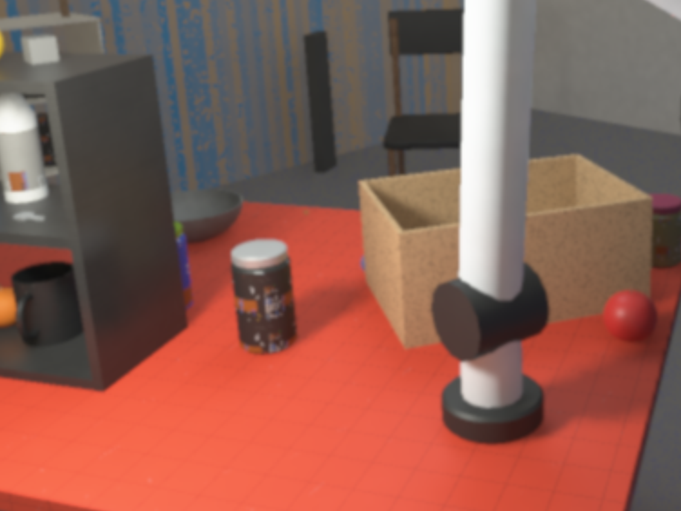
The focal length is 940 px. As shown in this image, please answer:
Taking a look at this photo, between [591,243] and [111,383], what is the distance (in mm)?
677

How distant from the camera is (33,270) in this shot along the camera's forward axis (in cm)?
143.2

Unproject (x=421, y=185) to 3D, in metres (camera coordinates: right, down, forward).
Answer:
(0.131, -0.112, 1.507)

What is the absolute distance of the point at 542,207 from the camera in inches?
61.47

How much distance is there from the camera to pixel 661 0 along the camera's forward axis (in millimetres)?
885

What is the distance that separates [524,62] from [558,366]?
46.9 centimetres

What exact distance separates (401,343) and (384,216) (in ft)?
0.589

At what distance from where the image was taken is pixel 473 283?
103.2cm

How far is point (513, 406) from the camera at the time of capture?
107.9 cm

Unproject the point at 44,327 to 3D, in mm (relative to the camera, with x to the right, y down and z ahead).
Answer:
(-404, 96, 1383)

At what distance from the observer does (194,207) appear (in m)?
1.887

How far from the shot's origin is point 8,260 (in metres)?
1.782

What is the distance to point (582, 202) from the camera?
154.2 centimetres

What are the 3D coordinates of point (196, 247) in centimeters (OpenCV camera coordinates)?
(-25.7, -1.7, 176.6)

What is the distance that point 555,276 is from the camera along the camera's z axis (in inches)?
52.03
